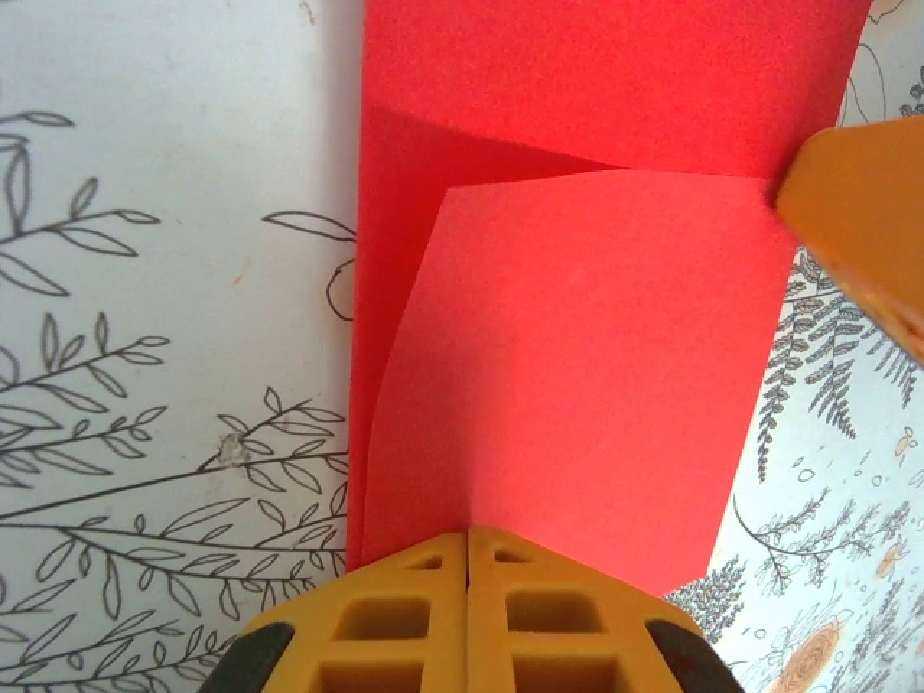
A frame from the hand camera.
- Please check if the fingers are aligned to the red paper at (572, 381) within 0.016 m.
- No.
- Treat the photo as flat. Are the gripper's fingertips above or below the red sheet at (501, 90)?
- Below.
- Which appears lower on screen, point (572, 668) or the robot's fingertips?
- Point (572, 668).
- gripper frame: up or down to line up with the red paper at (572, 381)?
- Up.
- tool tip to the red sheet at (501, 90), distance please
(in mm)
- 71 mm.
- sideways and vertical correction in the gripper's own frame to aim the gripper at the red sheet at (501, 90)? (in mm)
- Right 4 mm / up 70 mm.
